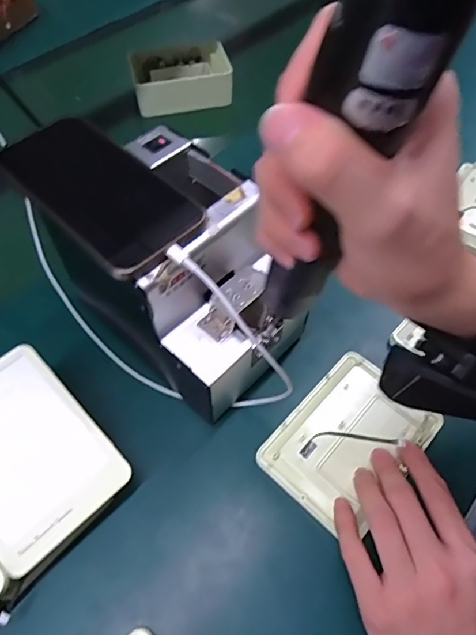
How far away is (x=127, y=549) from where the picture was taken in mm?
324

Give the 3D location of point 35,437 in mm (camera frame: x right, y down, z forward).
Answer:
(-150, 89, 331)

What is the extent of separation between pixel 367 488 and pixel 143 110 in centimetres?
58.4

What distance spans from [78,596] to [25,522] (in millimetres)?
63

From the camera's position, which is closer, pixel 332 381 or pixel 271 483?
pixel 271 483

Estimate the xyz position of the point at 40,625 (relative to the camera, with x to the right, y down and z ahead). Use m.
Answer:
(-0.132, 0.207, 0.300)

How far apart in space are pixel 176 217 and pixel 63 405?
0.598 ft

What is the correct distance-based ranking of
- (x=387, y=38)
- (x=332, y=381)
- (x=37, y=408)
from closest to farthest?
(x=387, y=38)
(x=37, y=408)
(x=332, y=381)

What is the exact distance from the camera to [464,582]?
27.9cm

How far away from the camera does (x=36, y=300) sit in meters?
0.46

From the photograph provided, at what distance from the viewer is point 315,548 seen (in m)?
0.33

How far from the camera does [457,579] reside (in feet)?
0.92

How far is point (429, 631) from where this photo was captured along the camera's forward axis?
0.28m

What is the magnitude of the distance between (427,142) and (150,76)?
2.026 feet

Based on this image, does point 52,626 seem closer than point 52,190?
Yes

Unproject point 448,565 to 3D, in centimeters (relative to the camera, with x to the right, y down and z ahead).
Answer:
(13.4, 15.7, 28.3)

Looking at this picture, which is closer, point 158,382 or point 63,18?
point 158,382

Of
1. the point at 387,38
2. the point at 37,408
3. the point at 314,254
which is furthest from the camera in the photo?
the point at 37,408

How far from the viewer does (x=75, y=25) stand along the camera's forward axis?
2.916 ft

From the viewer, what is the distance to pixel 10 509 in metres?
0.31

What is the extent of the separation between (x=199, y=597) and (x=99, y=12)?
1.05 m

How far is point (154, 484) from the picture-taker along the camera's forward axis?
0.35m

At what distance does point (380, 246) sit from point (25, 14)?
86.2 centimetres
